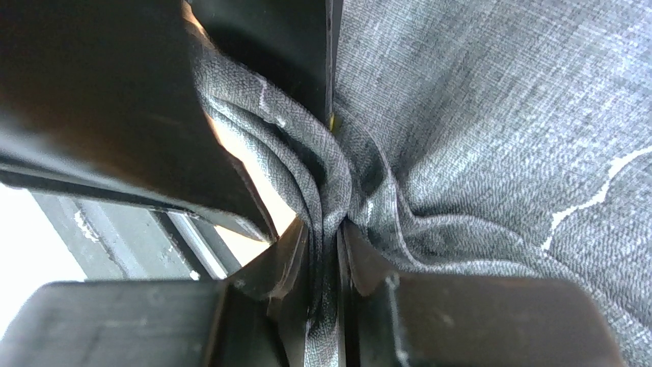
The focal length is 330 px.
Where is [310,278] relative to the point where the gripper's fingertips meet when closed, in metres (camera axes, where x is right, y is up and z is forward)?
(-0.003, -0.017, -0.033)

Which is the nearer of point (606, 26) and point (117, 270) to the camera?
point (606, 26)

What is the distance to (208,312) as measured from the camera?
1.30 inches

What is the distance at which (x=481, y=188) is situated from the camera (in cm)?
11.3

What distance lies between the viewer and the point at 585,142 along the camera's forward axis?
99mm

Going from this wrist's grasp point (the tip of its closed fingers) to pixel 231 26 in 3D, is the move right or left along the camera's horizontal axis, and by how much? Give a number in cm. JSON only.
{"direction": "left", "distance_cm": 2.9}

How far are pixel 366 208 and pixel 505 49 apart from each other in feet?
0.226

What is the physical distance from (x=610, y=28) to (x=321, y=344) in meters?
0.135

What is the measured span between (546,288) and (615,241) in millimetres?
98

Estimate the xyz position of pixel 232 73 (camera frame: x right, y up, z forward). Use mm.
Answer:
(-31, 38, 114)

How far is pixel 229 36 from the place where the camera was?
11.1 centimetres

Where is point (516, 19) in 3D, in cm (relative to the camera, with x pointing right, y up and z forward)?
(6.0, 5.0, 10.0)

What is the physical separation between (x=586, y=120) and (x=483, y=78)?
0.105 feet

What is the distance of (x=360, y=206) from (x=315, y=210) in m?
0.018

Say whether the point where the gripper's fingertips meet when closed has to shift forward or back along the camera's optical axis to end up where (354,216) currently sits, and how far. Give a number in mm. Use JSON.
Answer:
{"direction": "back", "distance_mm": 26}

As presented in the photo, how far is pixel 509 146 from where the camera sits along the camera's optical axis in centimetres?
10.6

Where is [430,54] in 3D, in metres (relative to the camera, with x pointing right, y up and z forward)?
(0.038, 0.045, 0.115)

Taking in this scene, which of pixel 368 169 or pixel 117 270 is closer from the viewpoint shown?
pixel 368 169

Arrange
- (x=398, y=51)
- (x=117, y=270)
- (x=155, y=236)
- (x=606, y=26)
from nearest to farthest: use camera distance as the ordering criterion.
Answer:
(x=606, y=26)
(x=398, y=51)
(x=155, y=236)
(x=117, y=270)

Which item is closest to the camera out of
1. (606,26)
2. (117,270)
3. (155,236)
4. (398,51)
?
(606,26)

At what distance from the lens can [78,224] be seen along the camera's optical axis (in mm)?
255

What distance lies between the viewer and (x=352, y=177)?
0.403 ft

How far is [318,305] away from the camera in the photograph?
11.9 centimetres

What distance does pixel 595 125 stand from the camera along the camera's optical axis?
9.7 cm

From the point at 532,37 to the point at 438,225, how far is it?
0.218 feet

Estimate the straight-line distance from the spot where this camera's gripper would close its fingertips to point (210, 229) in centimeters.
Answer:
8.4
